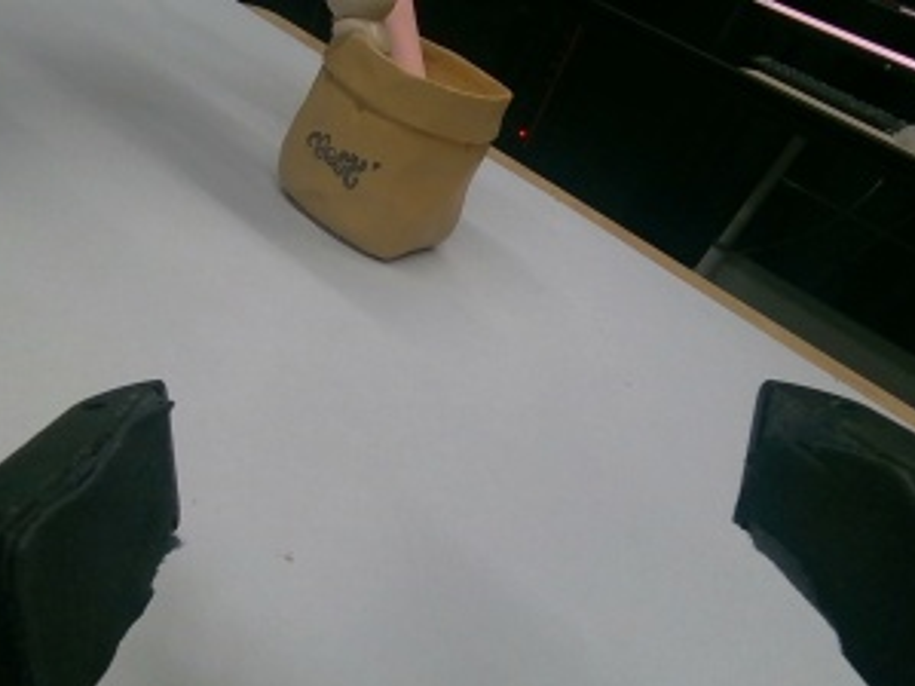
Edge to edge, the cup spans 78 mm.
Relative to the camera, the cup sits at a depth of 260 mm.
